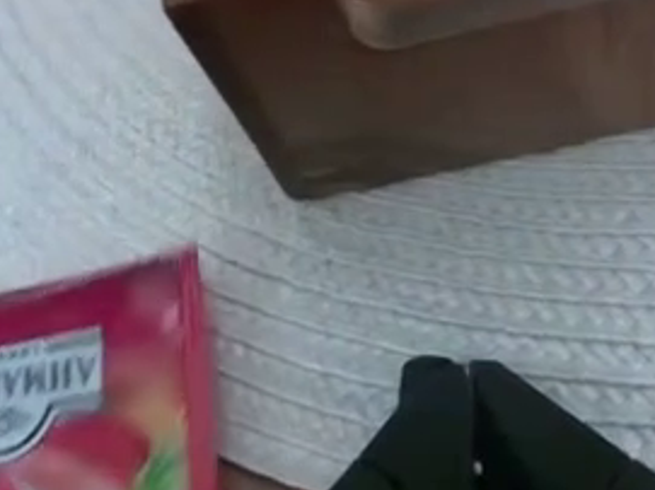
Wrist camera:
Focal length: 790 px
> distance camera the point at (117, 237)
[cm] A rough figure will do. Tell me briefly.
Its depth is about 13 cm.
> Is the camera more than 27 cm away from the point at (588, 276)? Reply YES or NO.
NO
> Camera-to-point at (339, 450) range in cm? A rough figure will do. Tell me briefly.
Estimated at 11 cm.
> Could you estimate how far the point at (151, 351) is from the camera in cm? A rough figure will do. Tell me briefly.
Somewhere near 12 cm.
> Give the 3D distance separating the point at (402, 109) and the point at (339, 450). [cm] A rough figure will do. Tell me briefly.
Roughly 5 cm.
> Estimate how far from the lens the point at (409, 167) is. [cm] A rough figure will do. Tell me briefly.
It's 12 cm away.
